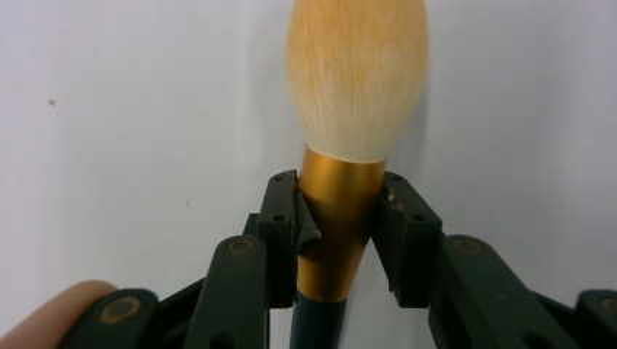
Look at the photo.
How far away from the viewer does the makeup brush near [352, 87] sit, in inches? About 2.7 inches
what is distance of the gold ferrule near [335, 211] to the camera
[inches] About 3.3 inches
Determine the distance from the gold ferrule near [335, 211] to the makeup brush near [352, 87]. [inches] About 1.3 inches
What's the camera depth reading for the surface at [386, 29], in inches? About 2.6 inches
